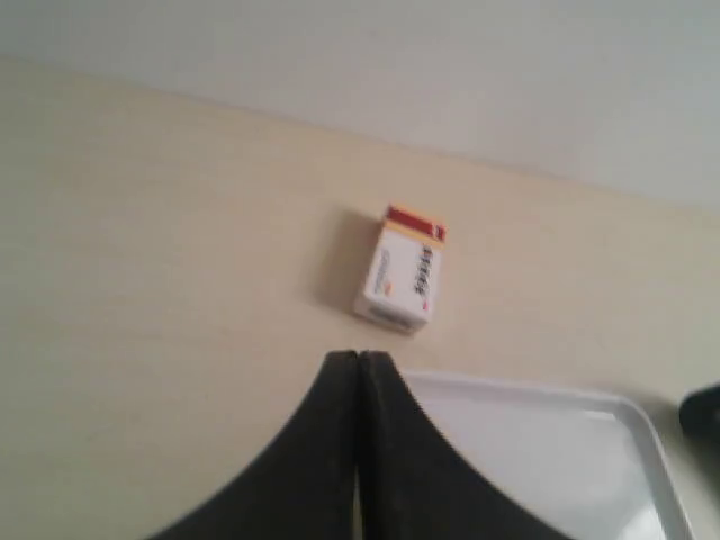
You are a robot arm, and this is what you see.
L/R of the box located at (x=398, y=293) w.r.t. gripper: Right.
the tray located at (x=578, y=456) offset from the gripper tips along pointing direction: 25.6 cm.
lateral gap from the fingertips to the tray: Right by 17.3 cm.
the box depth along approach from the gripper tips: 31.5 cm.
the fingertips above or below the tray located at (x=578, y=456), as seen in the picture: Above.
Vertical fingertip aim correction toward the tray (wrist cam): Down.
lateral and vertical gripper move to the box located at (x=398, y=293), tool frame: Right by 3.2 cm, down by 12.6 cm.
